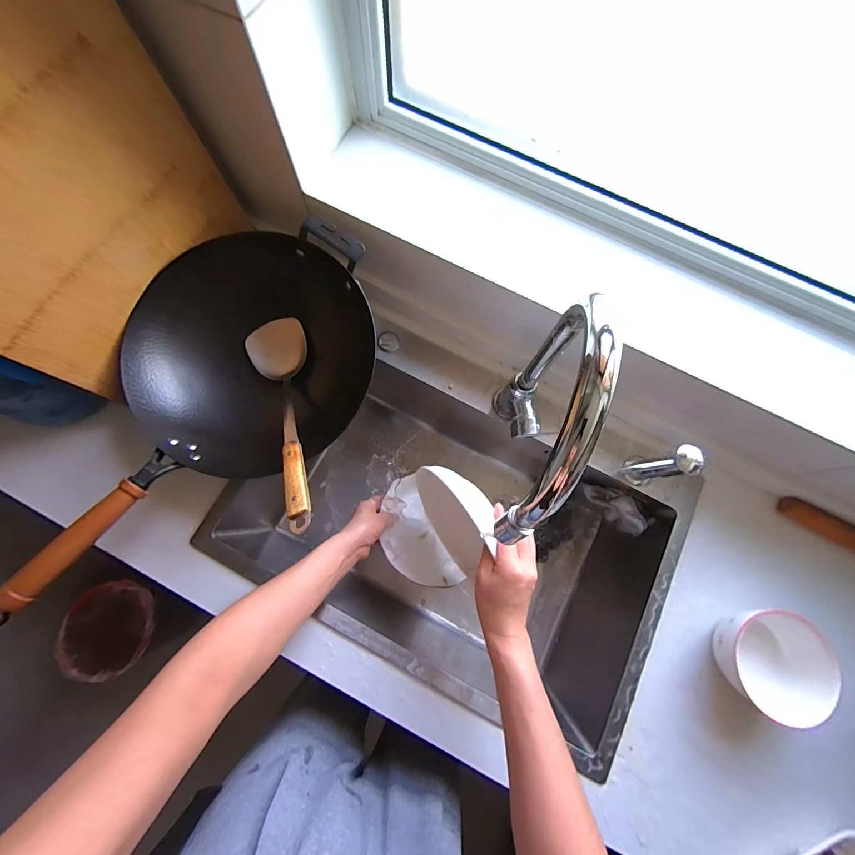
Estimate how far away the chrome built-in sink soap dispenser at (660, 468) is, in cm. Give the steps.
Opposite edges: (616, 474), (704, 457)
Physical size ≈ 12.5 cm
Size in the image = √((704 - 616)² + (474 - 457)²) = 90 px
Focal length ≈ 360 px
Depth = focal length × physical size / size in the image = 360 × 12.5 / 90 = 50.0 cm
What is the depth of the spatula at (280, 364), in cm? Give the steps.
Opposite edges: (260, 326), (307, 526)
Physical size ≈ 27.8 cm
Size in the image = √((307 - 260)² + (526 - 326)²) = 205 px
Depth = focal length × physical size / size in the image = 360 × 27.8 / 205 = 48.8 cm
